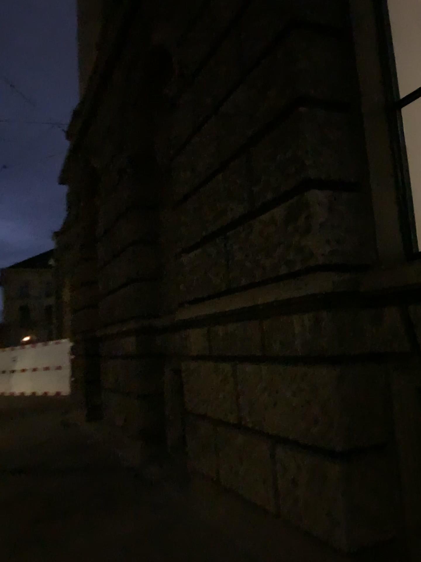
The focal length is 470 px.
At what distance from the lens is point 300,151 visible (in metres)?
2.88

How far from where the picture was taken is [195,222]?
4.21 metres

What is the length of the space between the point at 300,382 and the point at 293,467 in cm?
54

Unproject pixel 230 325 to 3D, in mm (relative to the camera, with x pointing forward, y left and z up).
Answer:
(3551, -156, -378)

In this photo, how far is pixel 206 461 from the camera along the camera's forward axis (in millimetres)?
4082

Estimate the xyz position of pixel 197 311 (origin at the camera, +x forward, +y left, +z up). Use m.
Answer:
(4.11, 0.11, -0.32)

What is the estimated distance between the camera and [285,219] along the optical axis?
3.00 m

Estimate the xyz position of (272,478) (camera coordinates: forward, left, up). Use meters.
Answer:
(3.09, -0.41, -1.34)

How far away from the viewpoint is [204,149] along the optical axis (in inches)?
160

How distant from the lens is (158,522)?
3932mm

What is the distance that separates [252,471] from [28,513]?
7.62 feet

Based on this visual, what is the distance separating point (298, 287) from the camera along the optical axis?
2893 mm

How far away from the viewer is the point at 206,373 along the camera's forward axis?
4.04 meters

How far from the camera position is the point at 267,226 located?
3162 millimetres

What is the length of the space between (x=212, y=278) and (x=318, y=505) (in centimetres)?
188

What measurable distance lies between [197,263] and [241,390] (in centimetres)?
124
